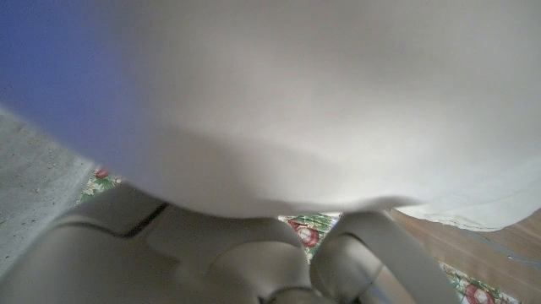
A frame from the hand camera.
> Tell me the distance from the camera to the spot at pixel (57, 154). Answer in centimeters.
Its depth is about 37.3 centimeters.
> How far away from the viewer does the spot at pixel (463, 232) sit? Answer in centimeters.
Somewhere near 31.1 centimeters.
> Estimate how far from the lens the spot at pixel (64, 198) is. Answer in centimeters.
The spot at pixel (64, 198) sits about 42.6 centimeters away.
